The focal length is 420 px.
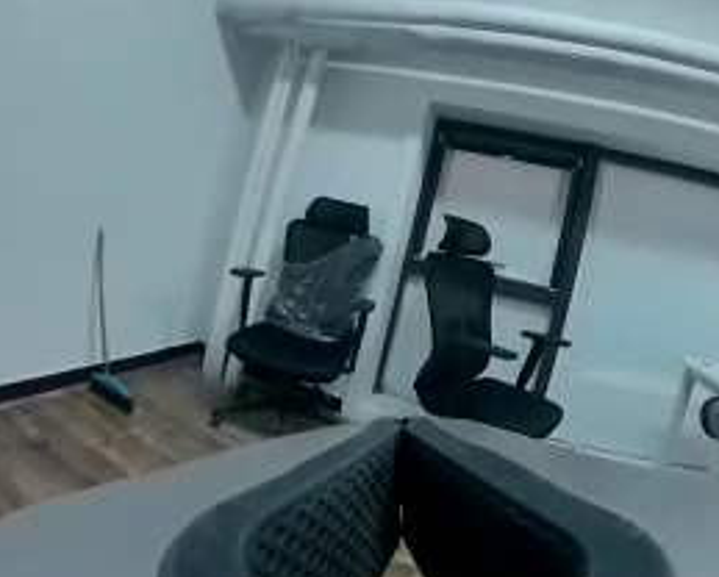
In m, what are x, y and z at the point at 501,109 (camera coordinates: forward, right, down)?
(2.052, 0.769, -0.965)

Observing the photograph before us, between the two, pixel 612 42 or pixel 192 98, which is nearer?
pixel 612 42

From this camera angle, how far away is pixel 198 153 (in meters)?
2.255

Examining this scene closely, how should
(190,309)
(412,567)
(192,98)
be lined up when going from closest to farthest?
(412,567)
(192,98)
(190,309)

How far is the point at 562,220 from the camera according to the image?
2300mm

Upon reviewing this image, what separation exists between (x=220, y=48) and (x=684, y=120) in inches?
103.93

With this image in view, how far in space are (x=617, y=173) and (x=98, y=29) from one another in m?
2.808

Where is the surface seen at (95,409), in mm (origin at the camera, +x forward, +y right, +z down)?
(1781, -1197, 578)

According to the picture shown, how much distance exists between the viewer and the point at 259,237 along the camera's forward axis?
2282 millimetres

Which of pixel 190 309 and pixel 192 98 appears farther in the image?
pixel 190 309

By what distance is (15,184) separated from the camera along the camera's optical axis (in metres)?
1.344

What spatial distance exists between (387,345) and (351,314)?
53.9cm

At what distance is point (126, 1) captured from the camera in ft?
4.751

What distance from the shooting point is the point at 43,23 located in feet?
3.866

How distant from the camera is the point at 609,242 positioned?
2.225m

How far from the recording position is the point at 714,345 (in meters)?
2.064

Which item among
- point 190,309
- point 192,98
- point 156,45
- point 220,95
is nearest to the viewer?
point 156,45

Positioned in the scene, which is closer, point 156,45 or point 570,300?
point 156,45

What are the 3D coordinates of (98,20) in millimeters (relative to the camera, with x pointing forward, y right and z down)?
(1380, -1116, -1058)

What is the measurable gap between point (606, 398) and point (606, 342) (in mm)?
343

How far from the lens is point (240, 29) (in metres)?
2.147

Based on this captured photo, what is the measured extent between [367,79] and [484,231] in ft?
3.781

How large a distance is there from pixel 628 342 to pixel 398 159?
5.751 feet
